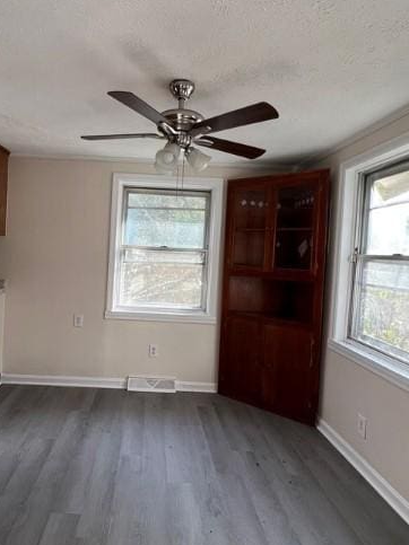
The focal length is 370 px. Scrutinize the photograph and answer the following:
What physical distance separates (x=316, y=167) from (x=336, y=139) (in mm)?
595

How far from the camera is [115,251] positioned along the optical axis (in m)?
3.68

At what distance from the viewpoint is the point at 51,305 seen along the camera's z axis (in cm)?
362

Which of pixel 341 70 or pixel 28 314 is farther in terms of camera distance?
pixel 28 314

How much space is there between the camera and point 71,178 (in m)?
3.60

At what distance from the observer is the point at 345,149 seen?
3.12 meters

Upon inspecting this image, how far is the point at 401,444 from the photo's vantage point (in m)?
2.31

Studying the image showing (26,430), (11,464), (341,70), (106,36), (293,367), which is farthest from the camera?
(293,367)

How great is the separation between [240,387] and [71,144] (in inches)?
108

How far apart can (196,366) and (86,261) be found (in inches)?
60.5

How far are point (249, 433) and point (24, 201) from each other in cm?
296

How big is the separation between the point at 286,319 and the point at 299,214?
95 centimetres

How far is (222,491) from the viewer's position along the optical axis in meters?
2.25

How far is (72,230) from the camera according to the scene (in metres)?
3.62

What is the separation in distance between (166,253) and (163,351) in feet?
3.28

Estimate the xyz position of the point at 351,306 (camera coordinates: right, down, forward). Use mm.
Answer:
(1110, 256, 3079)

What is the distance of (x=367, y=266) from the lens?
294cm

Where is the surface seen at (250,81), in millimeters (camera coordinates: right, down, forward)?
(229, -1016, 2007)

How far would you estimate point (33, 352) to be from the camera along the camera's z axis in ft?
11.9

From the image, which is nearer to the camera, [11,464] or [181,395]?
[11,464]

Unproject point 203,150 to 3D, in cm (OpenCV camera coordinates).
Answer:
(-3, -110, 336)

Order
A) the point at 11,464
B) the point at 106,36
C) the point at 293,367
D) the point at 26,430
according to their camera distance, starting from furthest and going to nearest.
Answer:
the point at 293,367 > the point at 26,430 > the point at 11,464 > the point at 106,36

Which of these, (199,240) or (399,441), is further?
(199,240)
